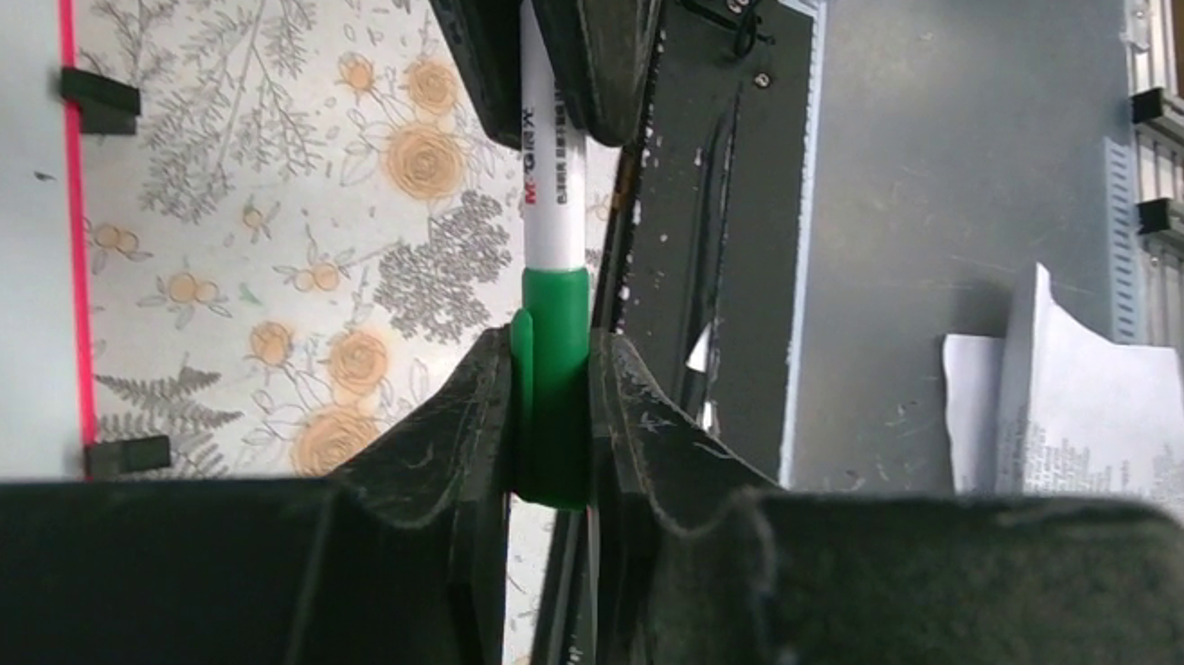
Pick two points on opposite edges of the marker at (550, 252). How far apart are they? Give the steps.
Physical span ≈ 6.9 cm
Edges: (550, 69), (550, 505)
Span in the image = 505 − 69 = 436 px
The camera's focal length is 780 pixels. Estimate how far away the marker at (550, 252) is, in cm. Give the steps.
Distance = focal length × physical span / span in the image = 780 × 6.9 / 436 = 12.3 cm
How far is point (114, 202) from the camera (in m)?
0.33
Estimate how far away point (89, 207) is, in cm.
32.4
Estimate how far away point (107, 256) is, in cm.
32.4
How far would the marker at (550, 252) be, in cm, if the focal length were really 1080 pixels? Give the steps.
Distance = focal length × physical span / span in the image = 1080 × 6.9 / 436 = 17.1 cm
